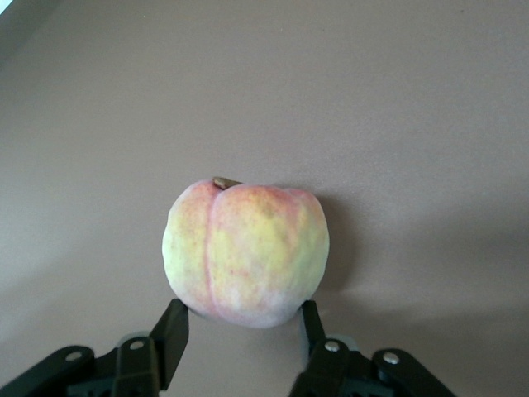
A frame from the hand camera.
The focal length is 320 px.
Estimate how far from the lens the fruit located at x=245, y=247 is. 4.9 inches
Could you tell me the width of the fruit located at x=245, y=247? 2.9 inches
